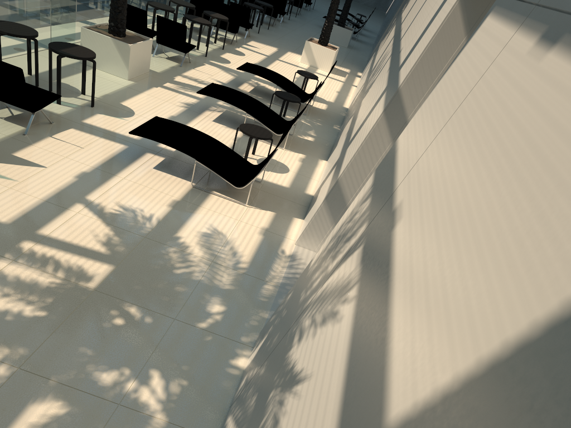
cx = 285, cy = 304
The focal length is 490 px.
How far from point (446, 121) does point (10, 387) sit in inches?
135

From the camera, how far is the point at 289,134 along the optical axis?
9738 millimetres

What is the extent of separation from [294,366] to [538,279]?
1.76 meters

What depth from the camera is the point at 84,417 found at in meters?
3.58

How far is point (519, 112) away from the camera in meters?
1.65

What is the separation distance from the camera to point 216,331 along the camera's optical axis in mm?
4695

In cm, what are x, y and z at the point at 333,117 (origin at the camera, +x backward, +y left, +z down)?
(-1163, -115, -447)

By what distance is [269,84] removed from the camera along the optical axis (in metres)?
12.3

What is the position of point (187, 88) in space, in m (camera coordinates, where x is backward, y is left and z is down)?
(-10.19, 2.05, -4.53)

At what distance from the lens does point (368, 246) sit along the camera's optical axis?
2.59 m

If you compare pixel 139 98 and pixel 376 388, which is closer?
pixel 376 388

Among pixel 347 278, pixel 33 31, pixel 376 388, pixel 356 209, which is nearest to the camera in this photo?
pixel 376 388

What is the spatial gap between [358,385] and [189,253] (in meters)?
4.24

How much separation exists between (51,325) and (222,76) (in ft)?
30.7

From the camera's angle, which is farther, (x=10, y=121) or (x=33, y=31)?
(x=33, y=31)

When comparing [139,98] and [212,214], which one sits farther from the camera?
[139,98]

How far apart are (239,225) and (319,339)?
418cm

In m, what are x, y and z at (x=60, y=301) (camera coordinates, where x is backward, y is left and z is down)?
(-4.42, 2.05, -0.03)

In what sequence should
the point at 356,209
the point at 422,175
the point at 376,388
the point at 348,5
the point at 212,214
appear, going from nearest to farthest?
the point at 376,388
the point at 422,175
the point at 356,209
the point at 212,214
the point at 348,5

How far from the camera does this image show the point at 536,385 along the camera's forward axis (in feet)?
2.87

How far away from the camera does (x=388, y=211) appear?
8.51 feet

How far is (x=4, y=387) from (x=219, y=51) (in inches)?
493

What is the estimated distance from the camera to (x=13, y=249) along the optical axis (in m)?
4.77
